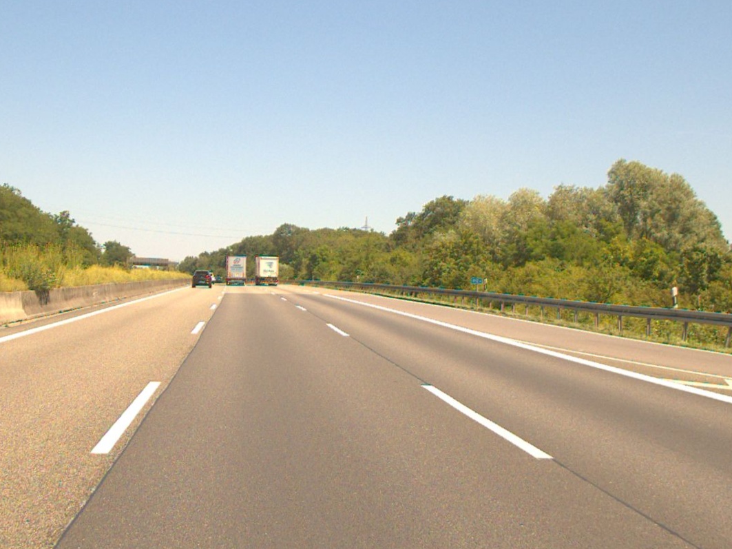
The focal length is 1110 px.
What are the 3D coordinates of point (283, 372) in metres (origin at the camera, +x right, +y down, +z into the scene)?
(-1.26, 1.42, 16.89)

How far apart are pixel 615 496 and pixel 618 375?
10083mm

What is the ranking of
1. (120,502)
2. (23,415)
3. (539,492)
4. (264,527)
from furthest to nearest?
(23,415) > (539,492) > (120,502) > (264,527)

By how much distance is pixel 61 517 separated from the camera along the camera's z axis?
265 inches

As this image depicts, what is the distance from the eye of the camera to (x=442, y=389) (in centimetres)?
1509

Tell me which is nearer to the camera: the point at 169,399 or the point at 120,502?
the point at 120,502

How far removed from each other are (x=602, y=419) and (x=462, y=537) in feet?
20.0

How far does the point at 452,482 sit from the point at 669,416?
5176 millimetres

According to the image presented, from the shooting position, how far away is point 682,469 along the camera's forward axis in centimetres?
897

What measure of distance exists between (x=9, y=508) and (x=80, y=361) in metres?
11.3

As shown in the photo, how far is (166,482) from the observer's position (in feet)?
26.4

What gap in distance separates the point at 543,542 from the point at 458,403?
6803 mm

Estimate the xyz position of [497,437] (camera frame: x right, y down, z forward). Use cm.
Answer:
(122, 144, 1053)

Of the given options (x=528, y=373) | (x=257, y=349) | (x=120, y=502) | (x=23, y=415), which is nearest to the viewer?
(x=120, y=502)

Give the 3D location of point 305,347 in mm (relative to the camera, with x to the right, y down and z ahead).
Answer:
(-1229, 1403, 22319)

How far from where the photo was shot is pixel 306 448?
31.3 feet

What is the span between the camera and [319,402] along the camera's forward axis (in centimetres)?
1304

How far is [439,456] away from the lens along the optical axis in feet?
31.0

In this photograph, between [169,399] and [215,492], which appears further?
[169,399]

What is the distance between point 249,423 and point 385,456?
2260mm

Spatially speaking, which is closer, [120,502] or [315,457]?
[120,502]

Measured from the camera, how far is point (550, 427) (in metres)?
11.3

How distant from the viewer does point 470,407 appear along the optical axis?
1283 cm
